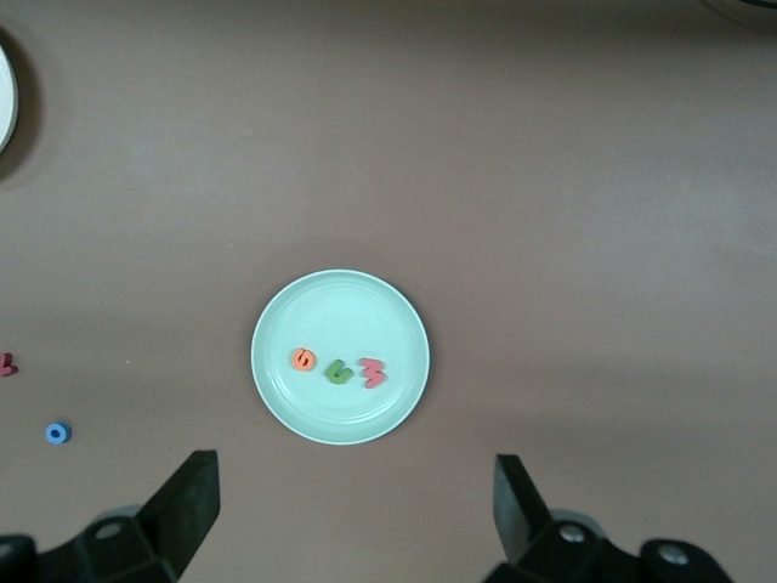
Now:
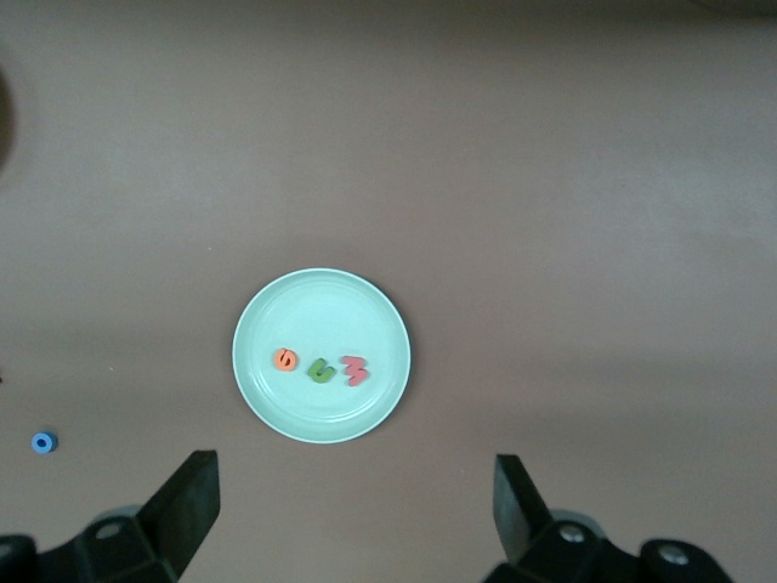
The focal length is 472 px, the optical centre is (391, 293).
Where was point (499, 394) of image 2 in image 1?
[516, 401]
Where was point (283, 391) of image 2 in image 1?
[300, 391]
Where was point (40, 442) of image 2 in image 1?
[54, 433]
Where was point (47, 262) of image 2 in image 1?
[68, 254]
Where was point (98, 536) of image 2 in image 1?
on the gripper
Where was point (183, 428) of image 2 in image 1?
[198, 424]
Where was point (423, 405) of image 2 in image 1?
[439, 409]
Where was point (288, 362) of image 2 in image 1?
[306, 362]
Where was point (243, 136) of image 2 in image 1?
[269, 134]
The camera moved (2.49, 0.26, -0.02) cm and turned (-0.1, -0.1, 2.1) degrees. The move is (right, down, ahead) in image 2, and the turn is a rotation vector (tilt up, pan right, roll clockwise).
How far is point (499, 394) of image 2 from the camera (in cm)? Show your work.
Same point in image 1: (516, 401)
Lens distortion: small
Without the rotation = (516, 401) rotated by (0.1, 0.1, -2.1) degrees = (521, 396)
Disparity in x = 521 - 499 = 22 px
Pixels from centre = 521 - 391 = 130 px
Depth = (focal length * move right - pixels from centre * move ahead) / disparity = (472 * 2.49 - 130 * (-0.02)) / 22 = (1175.28 - (-2.6)) / 22 = 1177.88 / 22 = 53.5 cm
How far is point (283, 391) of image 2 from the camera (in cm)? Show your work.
Same point in image 1: (300, 391)
Lens distortion: small
Without the rotation = (300, 391) rotated by (0.1, 0.1, -2.1) degrees = (305, 393)
Disparity in x = 305 - 283 = 22 px
Pixels from centre = 305 - 391 = -86 px
Depth = (focal length * move right - pixels from centre * move ahead) / disparity = (472 * 2.49 - (-86) * (-0.02)) / 22 = (1175.28 - 1.72) / 22 = 1173.56 / 22 = 53.3 cm
